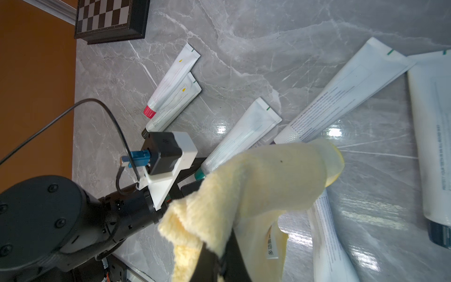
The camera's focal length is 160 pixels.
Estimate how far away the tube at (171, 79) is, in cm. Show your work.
Real span: about 16.0 cm
Edges: (146, 116), (193, 49)
Span in the image = sqrt((193 - 146)^2 + (116 - 49)^2) = 82 px
Distance from the camera = focal length * real span / span in the image = 160 * 16.0 / 82 = 31.2 cm
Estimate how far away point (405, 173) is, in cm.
16.7
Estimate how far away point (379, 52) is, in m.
0.175
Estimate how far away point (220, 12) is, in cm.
28.4
